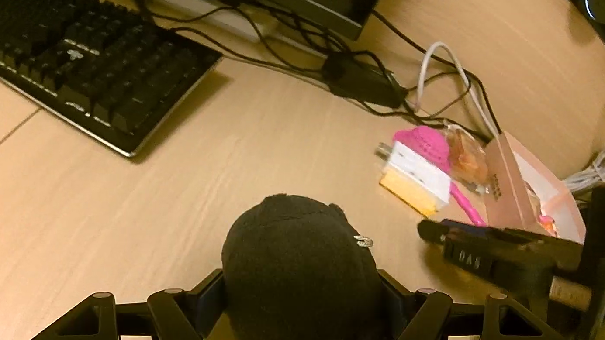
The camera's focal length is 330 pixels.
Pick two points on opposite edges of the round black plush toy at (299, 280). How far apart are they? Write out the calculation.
Real size ~ 5.9 cm
Edges: (226, 288), (376, 272)
Size in the image = sqrt((376 - 226)**2 + (288 - 272)**2) = 151 px
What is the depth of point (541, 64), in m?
0.351
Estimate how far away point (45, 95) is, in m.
0.186
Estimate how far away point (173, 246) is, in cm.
19.0
